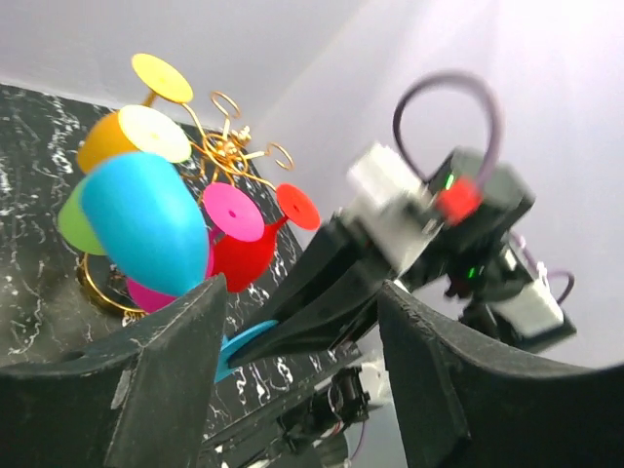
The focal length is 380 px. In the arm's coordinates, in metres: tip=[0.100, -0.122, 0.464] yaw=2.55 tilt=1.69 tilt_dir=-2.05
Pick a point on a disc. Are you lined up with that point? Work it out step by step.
Disc: pixel (232, 212)
Going straight down, the gripper lands: below the picture
Offset right in the picture ≈ 0.035 m
Offset up in the picture ≈ 0.225 m
Picture right, in the arm's axes = (cos(yaw), sin(yaw)) = (cos(2.55), sin(2.55)) = (-0.830, 0.558)
Picture up, in the arm's axes = (-sin(yaw), cos(yaw)) = (-0.558, -0.830)
Move = offset right · picture right + offset up · picture up = 0.035 · (-0.830, 0.558) + 0.225 · (-0.558, -0.830) = (-0.155, -0.167) m
Target = tip + move = (0.100, -0.122) + (-0.155, -0.167) = (-0.055, -0.289) m
Length of the move = √((-0.155)² + (-0.167)²) = 0.228 m
Lined up (within 0.02 m)? 0.228 ≥ 0.02, so no
